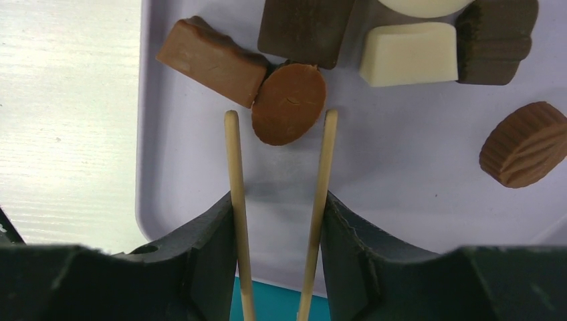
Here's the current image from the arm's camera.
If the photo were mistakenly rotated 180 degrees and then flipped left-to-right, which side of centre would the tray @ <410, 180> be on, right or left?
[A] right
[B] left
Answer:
A
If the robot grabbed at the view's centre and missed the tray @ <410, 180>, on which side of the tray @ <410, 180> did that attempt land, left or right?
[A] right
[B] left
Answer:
B
